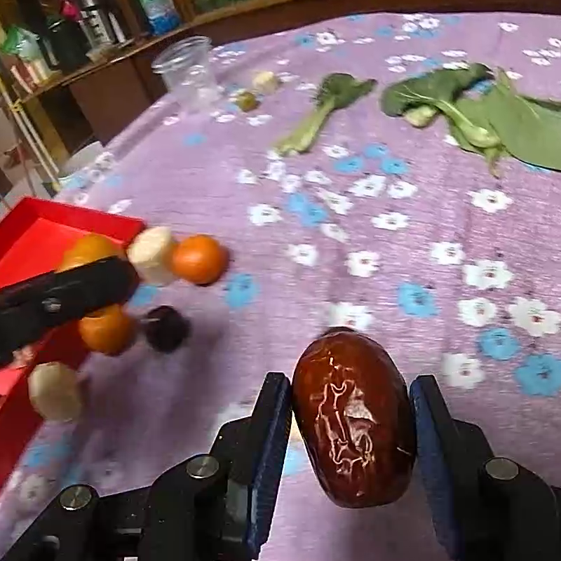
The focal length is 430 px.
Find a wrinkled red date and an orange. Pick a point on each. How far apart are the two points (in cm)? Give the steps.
Wrinkled red date: pixel (354, 418), depth ≈ 10.2 cm
Orange: pixel (198, 259), depth ≈ 26.3 cm
Offset across the image ≈ 10.5 cm
Depth offset = 26.3 - 10.2 = 16.1 cm
Straight-line distance = √(offset across the image² + depth offset²) = √(10.5² + 16.1²) = 19.2 cm
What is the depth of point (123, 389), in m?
0.229
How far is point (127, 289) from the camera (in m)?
0.160
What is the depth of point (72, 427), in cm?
21.6
